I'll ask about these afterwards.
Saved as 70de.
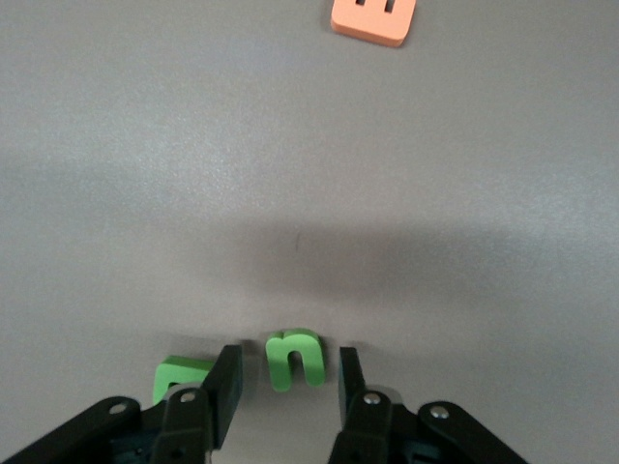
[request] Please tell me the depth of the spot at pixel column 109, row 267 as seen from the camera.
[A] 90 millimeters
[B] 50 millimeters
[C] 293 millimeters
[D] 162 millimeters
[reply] [D] 162 millimeters
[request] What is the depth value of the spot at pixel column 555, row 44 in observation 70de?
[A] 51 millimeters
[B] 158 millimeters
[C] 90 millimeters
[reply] [B] 158 millimeters
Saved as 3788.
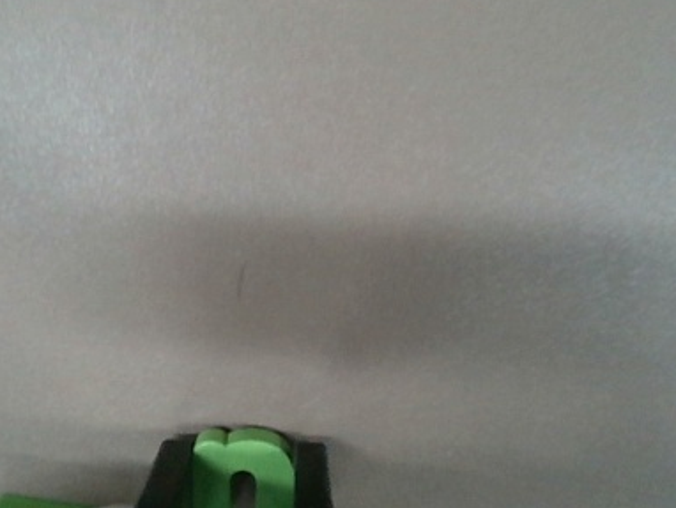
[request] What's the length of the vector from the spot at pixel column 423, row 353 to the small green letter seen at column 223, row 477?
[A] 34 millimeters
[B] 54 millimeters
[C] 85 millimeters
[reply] [B] 54 millimeters
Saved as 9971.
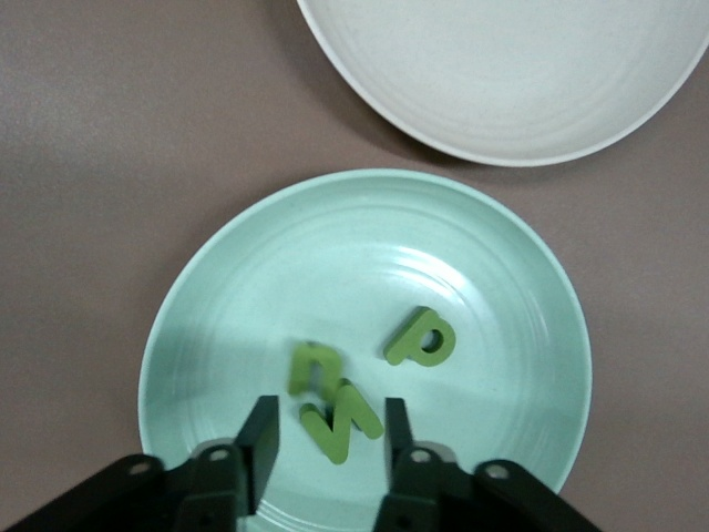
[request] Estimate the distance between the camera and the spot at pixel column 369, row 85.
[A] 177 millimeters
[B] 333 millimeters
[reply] [A] 177 millimeters
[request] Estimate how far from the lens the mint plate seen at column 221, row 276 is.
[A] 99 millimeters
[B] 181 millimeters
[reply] [B] 181 millimeters
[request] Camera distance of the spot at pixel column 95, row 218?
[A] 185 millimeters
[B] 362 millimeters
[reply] [A] 185 millimeters
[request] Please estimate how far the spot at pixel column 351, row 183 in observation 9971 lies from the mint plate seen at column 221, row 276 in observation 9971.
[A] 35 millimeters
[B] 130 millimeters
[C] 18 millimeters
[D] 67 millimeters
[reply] [D] 67 millimeters
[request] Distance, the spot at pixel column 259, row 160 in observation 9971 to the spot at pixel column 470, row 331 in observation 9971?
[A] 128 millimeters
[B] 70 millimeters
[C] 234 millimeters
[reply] [A] 128 millimeters
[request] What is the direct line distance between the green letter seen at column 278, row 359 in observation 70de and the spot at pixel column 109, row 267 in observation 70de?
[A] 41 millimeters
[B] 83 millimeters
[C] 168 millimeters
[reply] [B] 83 millimeters
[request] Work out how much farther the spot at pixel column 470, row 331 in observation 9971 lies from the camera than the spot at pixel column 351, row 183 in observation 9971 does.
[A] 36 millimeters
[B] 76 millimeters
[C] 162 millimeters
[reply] [A] 36 millimeters
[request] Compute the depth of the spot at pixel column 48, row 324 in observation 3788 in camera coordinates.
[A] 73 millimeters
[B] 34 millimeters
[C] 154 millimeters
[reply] [C] 154 millimeters
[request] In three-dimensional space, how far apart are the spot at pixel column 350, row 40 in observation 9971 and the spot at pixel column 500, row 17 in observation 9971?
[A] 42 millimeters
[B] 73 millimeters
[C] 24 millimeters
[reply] [B] 73 millimeters
